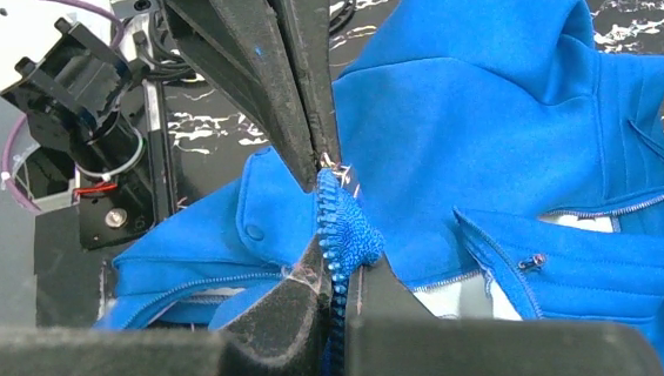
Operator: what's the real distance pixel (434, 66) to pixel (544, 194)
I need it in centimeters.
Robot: Just about 14.4 cm.
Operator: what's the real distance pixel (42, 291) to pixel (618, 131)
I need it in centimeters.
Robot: Just about 52.1 cm.
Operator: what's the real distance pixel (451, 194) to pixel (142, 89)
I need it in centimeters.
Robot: Just about 37.4 cm.
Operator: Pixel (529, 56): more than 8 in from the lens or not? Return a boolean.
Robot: true
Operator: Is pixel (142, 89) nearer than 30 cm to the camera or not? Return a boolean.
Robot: false
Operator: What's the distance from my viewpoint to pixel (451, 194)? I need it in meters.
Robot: I'd estimate 0.411 m.
